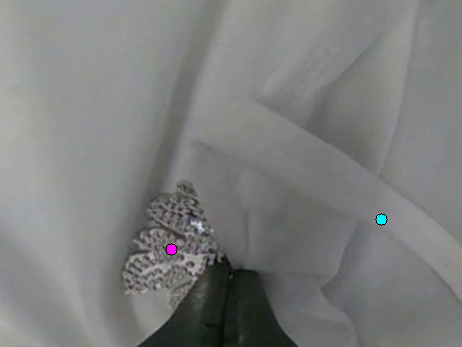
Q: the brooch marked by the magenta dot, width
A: roughly 1.7 centimeters
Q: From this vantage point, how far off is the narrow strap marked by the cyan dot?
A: roughly 14.7 centimeters
